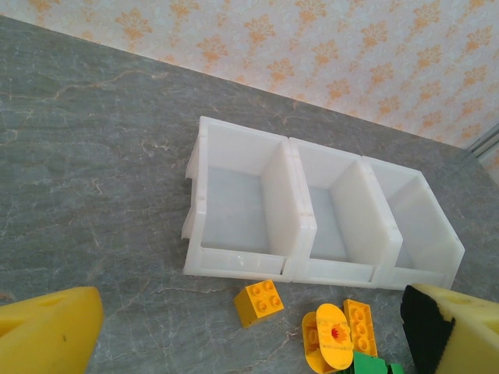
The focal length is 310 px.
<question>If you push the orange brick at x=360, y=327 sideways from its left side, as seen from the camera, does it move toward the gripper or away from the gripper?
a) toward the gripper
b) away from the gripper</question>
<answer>b</answer>
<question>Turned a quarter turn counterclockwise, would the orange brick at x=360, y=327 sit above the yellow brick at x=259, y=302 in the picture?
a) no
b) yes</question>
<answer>b</answer>
